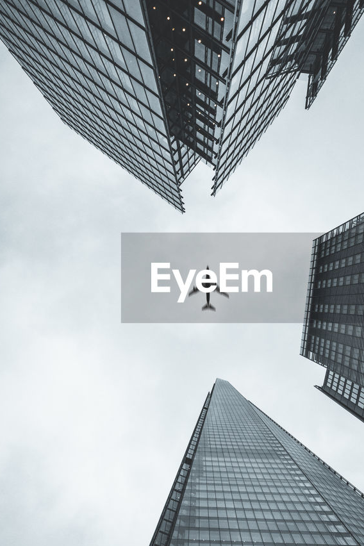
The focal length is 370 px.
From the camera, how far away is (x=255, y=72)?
27345 mm

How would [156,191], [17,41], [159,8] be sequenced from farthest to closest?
[156,191], [17,41], [159,8]

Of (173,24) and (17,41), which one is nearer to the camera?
(173,24)

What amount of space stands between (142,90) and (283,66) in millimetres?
20630

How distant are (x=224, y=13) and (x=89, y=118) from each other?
32554 millimetres

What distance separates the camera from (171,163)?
36287 millimetres

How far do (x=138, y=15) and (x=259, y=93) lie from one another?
19941 millimetres

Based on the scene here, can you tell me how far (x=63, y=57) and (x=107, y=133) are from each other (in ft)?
50.8

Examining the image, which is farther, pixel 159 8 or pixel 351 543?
pixel 351 543

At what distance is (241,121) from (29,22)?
63.4 feet

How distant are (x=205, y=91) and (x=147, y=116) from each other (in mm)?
5600

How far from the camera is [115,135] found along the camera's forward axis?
44783 millimetres

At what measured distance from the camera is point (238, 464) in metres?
61.9

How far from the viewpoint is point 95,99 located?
36.5 meters

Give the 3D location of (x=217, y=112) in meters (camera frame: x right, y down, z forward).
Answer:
(2.79, -12.26, 28.05)

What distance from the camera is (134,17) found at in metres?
18.3

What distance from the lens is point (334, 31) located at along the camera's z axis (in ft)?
148

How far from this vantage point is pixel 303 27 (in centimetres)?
3253

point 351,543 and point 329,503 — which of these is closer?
point 351,543

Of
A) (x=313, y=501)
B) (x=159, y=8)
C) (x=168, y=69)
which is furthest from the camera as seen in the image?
(x=313, y=501)

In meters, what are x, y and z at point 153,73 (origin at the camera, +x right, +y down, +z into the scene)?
(-1.67, -12.16, 22.65)

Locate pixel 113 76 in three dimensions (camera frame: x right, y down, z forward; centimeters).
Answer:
(-493, -1443, 2748)

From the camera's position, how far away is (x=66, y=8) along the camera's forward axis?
2240 cm
